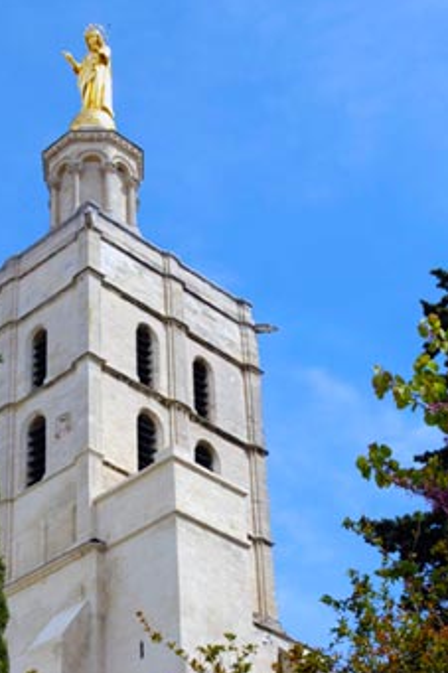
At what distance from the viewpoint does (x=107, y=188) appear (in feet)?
133

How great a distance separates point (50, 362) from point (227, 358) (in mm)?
5456

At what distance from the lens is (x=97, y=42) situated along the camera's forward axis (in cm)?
4340

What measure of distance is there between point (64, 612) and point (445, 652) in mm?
18530

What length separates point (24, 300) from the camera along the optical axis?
3666 centimetres

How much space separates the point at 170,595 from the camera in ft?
77.4

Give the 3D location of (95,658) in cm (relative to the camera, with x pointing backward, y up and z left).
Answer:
(-2505, -568, 226)

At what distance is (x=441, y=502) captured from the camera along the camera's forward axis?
8.09 meters

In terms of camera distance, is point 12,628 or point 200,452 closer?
point 12,628

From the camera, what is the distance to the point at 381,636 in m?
8.48

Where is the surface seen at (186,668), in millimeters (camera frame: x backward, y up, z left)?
(-21388, -4988, 560)

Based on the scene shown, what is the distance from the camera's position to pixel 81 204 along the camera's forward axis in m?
38.2

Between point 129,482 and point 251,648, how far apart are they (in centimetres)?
1753

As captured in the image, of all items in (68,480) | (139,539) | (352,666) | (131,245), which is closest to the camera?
(352,666)

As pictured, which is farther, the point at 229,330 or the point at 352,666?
the point at 229,330

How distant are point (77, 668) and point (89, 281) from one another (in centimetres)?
1221

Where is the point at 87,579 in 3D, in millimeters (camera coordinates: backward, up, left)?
(-26230, -4476, 2509)

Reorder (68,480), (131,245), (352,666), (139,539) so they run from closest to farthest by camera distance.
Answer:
(352,666)
(139,539)
(68,480)
(131,245)

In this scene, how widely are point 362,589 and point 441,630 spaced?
2.30 ft

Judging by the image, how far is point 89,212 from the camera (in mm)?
36352

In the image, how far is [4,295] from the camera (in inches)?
1467

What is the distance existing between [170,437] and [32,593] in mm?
7061

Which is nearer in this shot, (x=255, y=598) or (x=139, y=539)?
(x=139, y=539)
